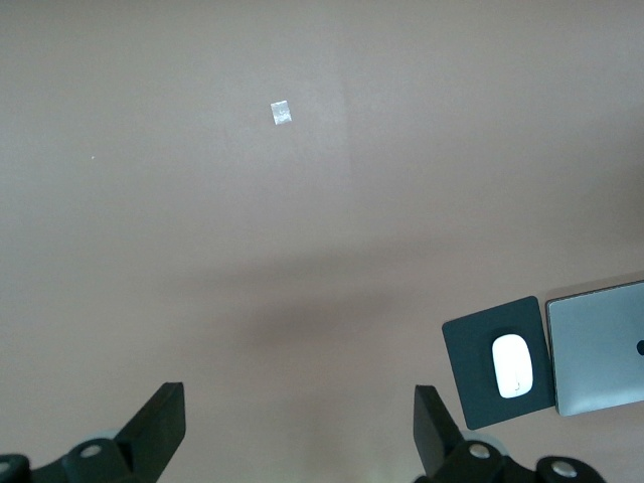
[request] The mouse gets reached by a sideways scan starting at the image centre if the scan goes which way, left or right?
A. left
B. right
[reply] B
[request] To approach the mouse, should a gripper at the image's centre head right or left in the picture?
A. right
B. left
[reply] A
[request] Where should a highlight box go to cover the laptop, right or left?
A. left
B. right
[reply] B
